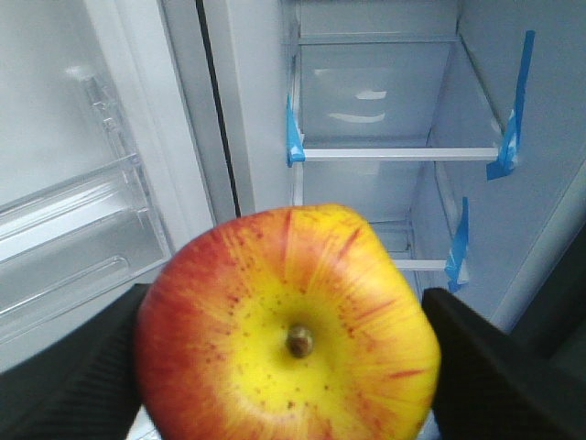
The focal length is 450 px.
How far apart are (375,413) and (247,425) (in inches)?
0.97

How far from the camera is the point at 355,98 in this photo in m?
0.92

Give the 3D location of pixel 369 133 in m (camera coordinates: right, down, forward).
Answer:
(0.164, -0.157, 0.984)

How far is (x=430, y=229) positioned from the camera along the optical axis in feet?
3.14

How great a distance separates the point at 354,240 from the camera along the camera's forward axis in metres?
0.10

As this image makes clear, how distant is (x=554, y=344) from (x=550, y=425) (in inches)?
24.06

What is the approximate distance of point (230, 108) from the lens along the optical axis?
0.36 meters

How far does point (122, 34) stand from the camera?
0.25 metres

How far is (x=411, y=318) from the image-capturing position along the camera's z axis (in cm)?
9.3

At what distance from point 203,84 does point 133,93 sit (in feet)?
0.23

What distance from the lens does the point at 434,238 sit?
92.4 cm

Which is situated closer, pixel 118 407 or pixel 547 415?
pixel 547 415

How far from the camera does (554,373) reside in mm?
79

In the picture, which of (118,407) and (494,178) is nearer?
(118,407)

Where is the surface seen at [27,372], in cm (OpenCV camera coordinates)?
(-4.4, 2.8, 7.5)

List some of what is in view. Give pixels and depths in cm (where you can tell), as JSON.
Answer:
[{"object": "glass shelves", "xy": [384, 153]}, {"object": "small round red-and-yellow apple", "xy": [288, 312], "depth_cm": 9.4}]

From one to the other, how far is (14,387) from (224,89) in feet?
0.98
